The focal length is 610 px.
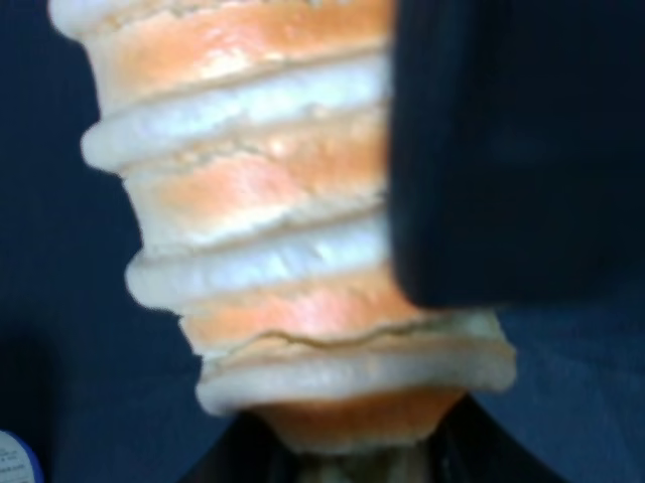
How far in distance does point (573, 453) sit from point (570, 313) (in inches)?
2.11

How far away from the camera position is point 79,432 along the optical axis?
29.3 cm

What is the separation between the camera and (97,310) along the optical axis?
293mm

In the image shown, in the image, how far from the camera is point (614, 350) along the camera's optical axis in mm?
240

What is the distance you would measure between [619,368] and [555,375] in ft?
0.076

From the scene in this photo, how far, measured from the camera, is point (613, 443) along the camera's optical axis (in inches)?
9.19

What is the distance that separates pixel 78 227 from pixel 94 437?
9.9cm

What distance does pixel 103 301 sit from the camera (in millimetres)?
292

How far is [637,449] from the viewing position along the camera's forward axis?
229 mm

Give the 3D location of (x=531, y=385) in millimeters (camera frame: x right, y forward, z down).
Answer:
(85, 249, 60)

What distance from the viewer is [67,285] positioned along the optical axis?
11.76 inches

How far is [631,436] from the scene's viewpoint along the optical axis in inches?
9.09

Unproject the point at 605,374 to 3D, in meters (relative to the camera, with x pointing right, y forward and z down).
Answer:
(0.110, 0.240, 0.054)

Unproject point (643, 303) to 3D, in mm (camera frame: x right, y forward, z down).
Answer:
(124, 237, 25)

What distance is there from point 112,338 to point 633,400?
0.736 feet

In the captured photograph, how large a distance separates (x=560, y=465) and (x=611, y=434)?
22 millimetres

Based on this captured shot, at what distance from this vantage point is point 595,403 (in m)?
0.240
